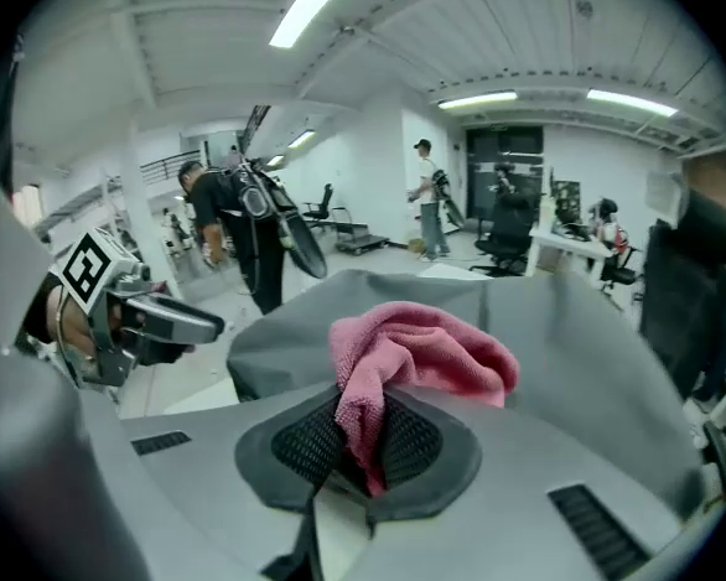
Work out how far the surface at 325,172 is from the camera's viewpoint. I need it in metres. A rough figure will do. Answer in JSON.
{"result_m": 4.19}

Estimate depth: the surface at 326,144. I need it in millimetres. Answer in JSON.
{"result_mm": 3734}

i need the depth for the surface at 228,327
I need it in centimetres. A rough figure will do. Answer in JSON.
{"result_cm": 167}

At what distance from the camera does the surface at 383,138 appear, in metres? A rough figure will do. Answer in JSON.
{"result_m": 2.70}

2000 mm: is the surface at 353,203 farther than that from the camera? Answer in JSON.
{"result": true}

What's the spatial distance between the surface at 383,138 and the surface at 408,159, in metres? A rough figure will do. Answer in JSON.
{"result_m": 0.62}

